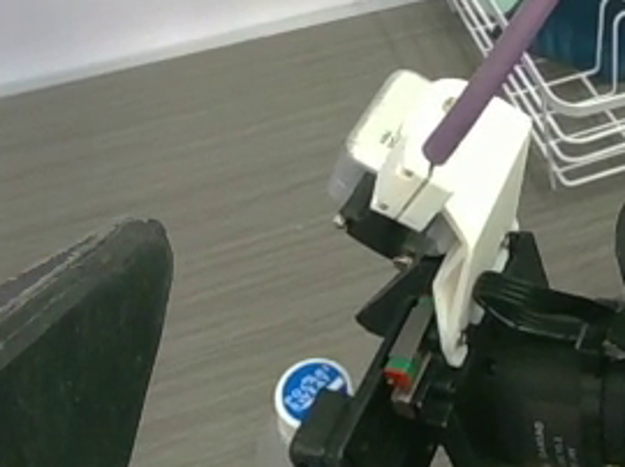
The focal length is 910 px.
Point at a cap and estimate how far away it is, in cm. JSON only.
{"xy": [313, 371], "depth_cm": 34.0}
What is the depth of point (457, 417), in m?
0.27
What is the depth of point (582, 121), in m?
0.72
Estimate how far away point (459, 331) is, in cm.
26.8
